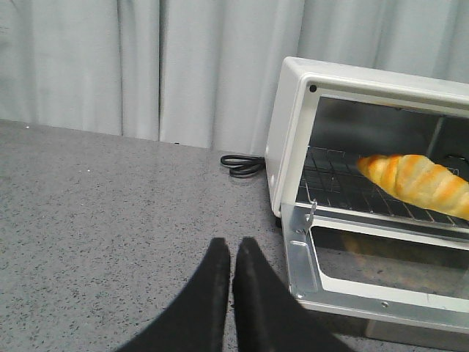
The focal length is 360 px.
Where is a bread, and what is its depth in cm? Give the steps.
Pixel: (419, 182)
Endpoints: (408, 202), (424, 156)
Size in the image = √((424 − 408)² + (202 − 156)²) = 49 px
Actual size ≈ 5.9 cm
Depth = focal length × actual size / size in the image = 360 × 5.9 / 49 = 43.3 cm
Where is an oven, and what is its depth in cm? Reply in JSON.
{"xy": [374, 257], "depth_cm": 44.4}
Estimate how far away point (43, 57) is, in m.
0.671
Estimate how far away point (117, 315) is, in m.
0.309
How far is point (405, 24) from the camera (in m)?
0.650
